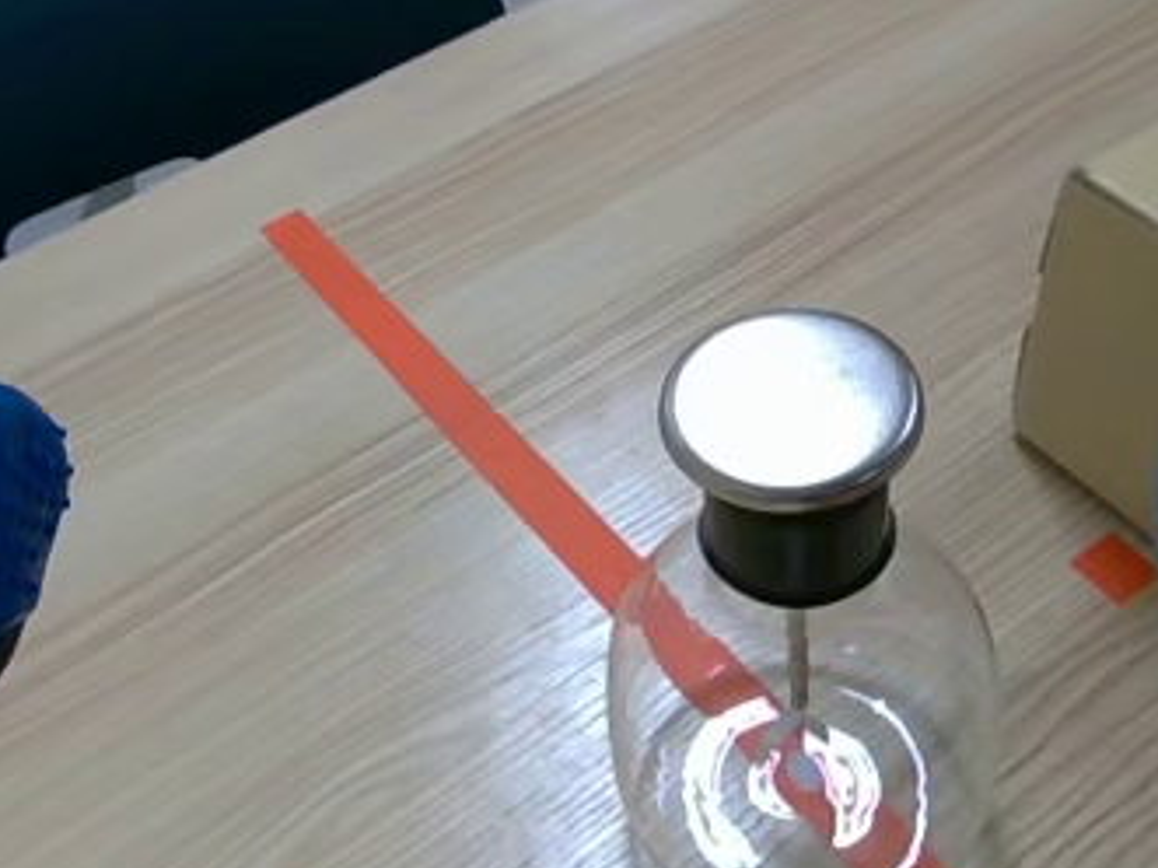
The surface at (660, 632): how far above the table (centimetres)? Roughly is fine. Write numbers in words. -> Eight centimetres
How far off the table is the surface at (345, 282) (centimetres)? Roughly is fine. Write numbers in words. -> Zero centimetres
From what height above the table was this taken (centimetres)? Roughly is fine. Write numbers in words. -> Thirty-five centimetres
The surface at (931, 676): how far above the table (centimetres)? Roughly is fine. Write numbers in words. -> Eight centimetres
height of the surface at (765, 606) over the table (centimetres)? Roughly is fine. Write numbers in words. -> Eleven centimetres
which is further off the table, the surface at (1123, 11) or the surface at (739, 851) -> The surface at (739, 851)
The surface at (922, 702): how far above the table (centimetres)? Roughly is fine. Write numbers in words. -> Eight centimetres
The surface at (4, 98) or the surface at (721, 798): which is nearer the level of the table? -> The surface at (4, 98)
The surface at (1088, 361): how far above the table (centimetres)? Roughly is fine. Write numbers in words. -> Five centimetres
